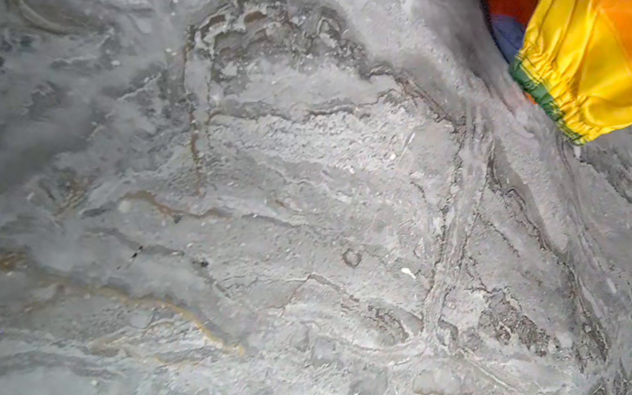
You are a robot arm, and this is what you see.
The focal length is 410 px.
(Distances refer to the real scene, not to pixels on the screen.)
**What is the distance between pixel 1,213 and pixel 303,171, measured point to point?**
around 13.1 centimeters

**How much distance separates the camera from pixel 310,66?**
around 27.1 centimeters

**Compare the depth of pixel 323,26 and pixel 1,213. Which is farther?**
pixel 323,26

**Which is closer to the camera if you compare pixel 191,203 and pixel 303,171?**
pixel 191,203

